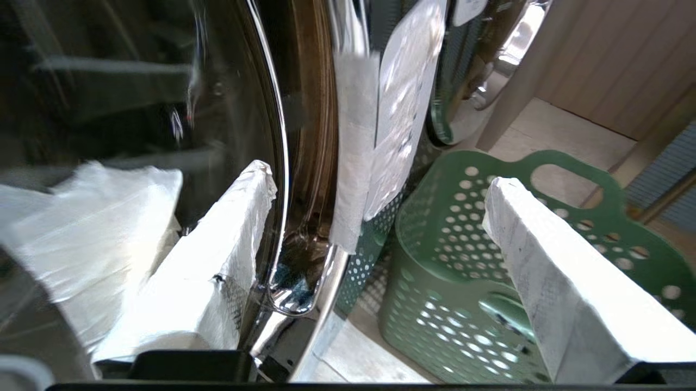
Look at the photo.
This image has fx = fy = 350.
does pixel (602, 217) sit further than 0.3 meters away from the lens yep
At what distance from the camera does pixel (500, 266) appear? approximately 0.656 meters
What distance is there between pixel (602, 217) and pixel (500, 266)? approximately 0.199 meters
